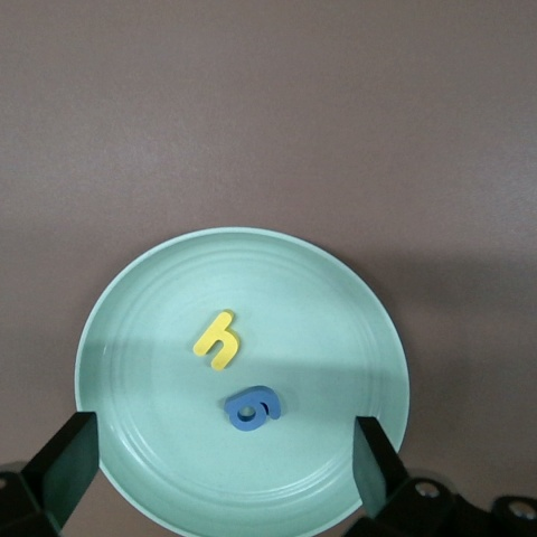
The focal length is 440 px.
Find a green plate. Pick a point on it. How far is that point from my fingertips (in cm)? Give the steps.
Where the fingertips would meet: pixel (226, 437), depth ≈ 16.4 cm
Green plate: pixel (316, 332), depth ≈ 27.0 cm
Ahead = object depth − fingertip depth = 27.0 − 16.4 = 10.6 cm
Right of the fingertips ≈ 4.9 cm
Down from the fingertips ≈ -2.5 cm
Straight-line distance = √(ahead² + right² + down²) = √(10.6² + 4.9² + (-2.5)²) = 11.9 cm
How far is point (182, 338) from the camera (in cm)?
27.9
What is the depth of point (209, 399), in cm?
28.3
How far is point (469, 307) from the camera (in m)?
0.266
